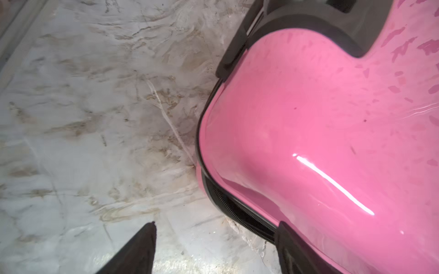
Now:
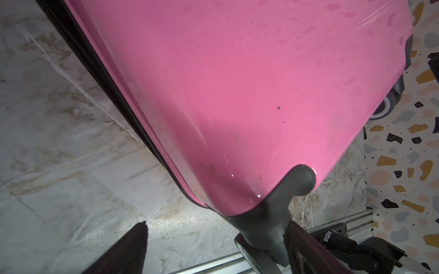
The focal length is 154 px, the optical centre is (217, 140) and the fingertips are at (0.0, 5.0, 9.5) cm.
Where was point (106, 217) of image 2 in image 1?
[166, 264]
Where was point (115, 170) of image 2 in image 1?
[185, 213]
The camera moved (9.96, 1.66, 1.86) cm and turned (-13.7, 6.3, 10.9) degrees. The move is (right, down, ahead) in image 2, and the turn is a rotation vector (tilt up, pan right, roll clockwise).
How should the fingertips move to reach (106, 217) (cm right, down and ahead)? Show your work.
Same point in image 1: (166, 264)
Lens distortion: small
Corrected for the turn = (166, 264) rotated by (13.7, -6.3, -10.9) degrees = (174, 223)
Shift in x = 174 − 106 = 68 px
Pixels from centre = 174 − 217 = -43 px
Depth = (focal length × move right − pixels from centre × move ahead) / shift = (154 × 9.96 − (-43) × 1.86) / 68 = (1533.84 − (-79.98)) / 68 = 1613.82 / 68 = 23.7 cm
Right of the camera ≈ -17.2 cm
Down from the camera ≈ 11.1 cm
Offset = (right, down, depth) − fingertips = (-17.2, 11.1, 23.7) − (0.0, 5.0, 9.5) = (-17.2, 6.1, 14.2) cm
Would closing now pinch that exact spot? no
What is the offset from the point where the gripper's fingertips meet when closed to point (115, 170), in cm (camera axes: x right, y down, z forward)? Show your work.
Same point in image 1: (185, 213)
Lens distortion: small
Corrected for the turn = (185, 213) rotated by (13.7, -6.3, -10.9) degrees = (181, 179)
Shift in x = 181 − 115 = 66 px
Pixels from centre = 181 − 217 = -36 px
Depth = (focal length × move right − pixels from centre × move ahead) / shift = (154 × 9.96 − (-36) × 1.86) / 66 = (1533.84 − (-66.96)) / 66 = 1600.8 / 66 = 24.3 cm
Right of the camera ≈ -16.1 cm
Down from the camera ≈ 4.3 cm
Offset = (right, down, depth) − fingertips = (-16.1, 4.3, 24.3) − (0.0, 5.0, 9.5) = (-16.1, -0.7, 14.8) cm
Would closing now pinch that exact spot? no
